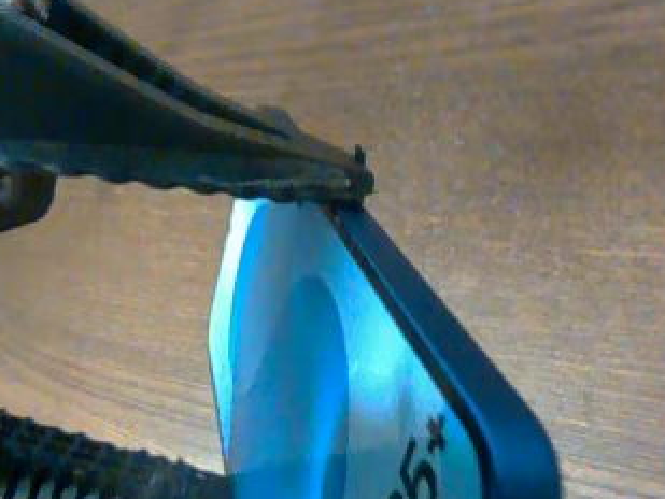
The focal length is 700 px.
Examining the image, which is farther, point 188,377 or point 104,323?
point 104,323

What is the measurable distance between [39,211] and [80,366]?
0.240m

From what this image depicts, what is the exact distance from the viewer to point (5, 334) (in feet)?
1.604

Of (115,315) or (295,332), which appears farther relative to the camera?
(115,315)

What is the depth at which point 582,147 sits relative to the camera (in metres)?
0.221

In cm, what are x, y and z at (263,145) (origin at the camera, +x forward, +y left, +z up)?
(10.5, 1.0, 1.6)

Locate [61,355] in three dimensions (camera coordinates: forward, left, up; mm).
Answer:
(437, 169, -66)

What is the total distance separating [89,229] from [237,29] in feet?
0.525

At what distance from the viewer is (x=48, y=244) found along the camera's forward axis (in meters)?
0.452

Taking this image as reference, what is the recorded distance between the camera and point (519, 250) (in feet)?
0.766

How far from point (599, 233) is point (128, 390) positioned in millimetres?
272

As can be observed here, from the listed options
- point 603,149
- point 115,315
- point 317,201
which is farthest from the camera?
point 115,315

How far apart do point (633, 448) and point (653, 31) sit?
0.410 ft

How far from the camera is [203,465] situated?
0.337 m

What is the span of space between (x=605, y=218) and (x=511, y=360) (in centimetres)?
5.6

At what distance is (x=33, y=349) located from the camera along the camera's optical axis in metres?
0.461

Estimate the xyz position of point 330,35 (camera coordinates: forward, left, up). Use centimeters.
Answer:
(29.5, 0.1, 9.0)

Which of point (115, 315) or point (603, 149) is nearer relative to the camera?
point (603, 149)

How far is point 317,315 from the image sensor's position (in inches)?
4.39

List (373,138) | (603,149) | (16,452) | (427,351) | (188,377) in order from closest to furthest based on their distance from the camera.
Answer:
(427,351) < (16,452) < (603,149) < (373,138) < (188,377)

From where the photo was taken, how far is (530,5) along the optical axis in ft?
0.768

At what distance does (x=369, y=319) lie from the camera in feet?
0.293
